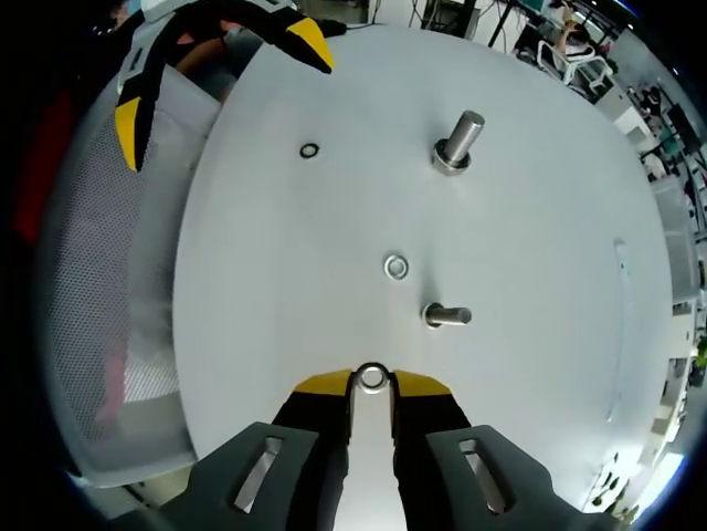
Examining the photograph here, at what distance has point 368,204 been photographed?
188 mm

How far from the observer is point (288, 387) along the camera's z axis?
16.2 centimetres

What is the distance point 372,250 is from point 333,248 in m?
0.031

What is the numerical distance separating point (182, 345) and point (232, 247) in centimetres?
10.7

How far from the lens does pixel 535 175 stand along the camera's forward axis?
20.3 centimetres

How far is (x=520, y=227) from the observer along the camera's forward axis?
0.190 m

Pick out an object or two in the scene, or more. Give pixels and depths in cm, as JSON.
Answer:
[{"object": "small bolt", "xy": [447, 315], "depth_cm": 13.6}, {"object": "large bolt", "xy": [458, 143], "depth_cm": 15.8}, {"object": "small washer", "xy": [375, 377], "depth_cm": 12.1}]

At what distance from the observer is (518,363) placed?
167mm

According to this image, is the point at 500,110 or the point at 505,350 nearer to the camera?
the point at 505,350

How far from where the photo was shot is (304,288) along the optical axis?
0.576 ft

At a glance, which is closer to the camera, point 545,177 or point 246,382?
point 246,382

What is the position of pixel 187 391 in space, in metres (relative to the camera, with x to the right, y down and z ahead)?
(-0.167, 0.115, 0.157)

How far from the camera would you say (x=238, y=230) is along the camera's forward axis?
183 millimetres

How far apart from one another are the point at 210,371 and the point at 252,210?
0.148m

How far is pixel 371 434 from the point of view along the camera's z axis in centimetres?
15.6

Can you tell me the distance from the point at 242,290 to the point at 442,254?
0.543ft

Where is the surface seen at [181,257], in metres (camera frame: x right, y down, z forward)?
(-0.175, -0.013, 0.179)
